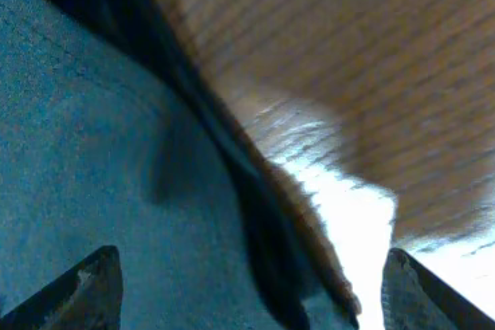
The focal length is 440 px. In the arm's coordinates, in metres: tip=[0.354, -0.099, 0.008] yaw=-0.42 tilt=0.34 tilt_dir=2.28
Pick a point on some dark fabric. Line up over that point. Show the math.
Dark fabric: pixel (43, 146)
Going straight down, the gripper lands at: (272, 242)
Offset right in the image ≈ -0.065 m
Offset up in the image ≈ 0.019 m
Image right, in the arm's axes = (cos(yaw), sin(yaw)) = (cos(-0.42), sin(-0.42)) = (0.913, -0.408)
Image up, in the arm's axes = (-sin(yaw), cos(yaw)) = (0.408, 0.913)
Move = offset right × image right + offset up × image up = -0.065 × (0.913, -0.408) + 0.019 × (0.408, 0.913) = (-0.052, 0.044) m
Target = tip + move = (0.354, -0.099) + (-0.052, 0.044) = (0.302, -0.055) m
Length of the move = √((-0.052)² + 0.044²) = 0.068 m
Lined up before the move (within 0.02 m)? 0.068 ≥ 0.02, so no
